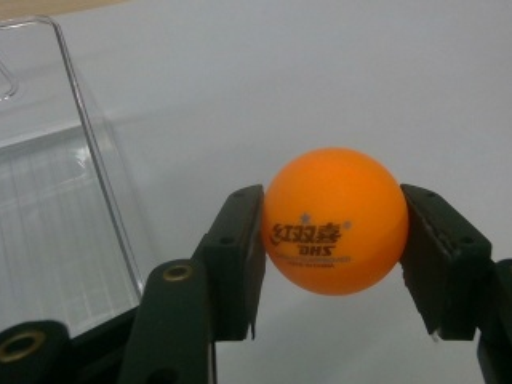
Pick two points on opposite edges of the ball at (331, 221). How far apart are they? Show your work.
Real span ≈ 3.3 cm
Edges: (263, 221), (408, 221)
Apparent span = 408 - 263 = 145 px
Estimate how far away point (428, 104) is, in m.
0.28
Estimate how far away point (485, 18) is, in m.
0.34
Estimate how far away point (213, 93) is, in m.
0.26
